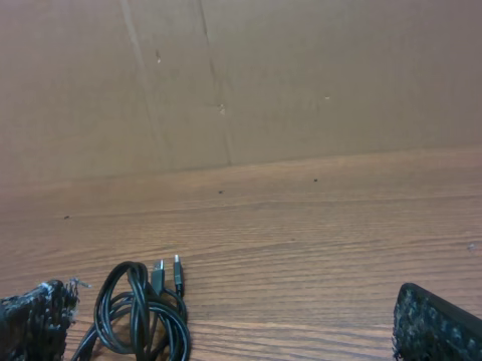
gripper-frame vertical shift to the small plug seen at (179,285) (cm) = 18 down
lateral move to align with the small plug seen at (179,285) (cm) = 7 to the left
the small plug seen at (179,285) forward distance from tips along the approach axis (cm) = 20
